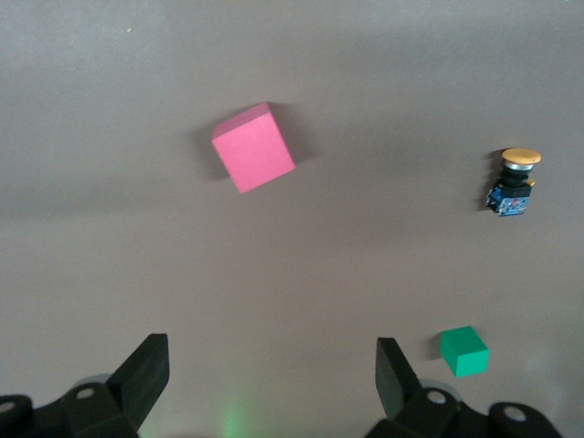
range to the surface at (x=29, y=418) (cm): 9.8
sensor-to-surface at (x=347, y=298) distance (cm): 50.4
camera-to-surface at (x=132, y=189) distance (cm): 39.4
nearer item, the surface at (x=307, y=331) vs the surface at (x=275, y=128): surface at (x=275, y=128)
